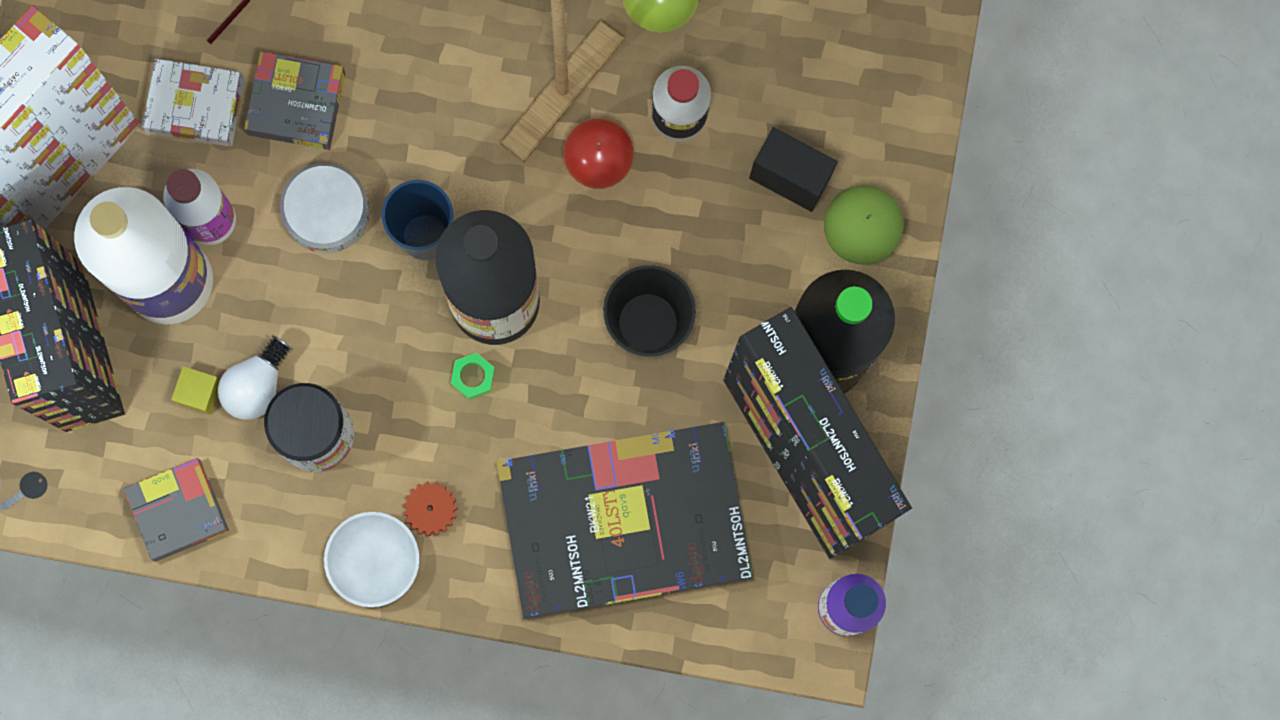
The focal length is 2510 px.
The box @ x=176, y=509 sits 2.41 meters from the camera.
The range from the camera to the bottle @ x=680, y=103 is 2.39 meters.
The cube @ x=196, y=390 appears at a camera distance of 2.42 meters.
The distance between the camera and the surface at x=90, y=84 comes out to 2.28 meters.
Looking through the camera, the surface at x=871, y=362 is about 2.26 meters away.
